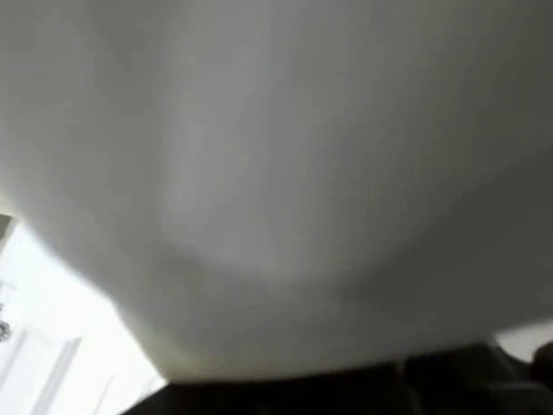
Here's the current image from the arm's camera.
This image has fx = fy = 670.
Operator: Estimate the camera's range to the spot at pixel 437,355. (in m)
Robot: Looks like 0.121 meters.
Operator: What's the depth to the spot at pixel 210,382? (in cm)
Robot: It's roughly 10.9 centimeters from the lens.
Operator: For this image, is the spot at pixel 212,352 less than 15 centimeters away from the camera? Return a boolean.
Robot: true
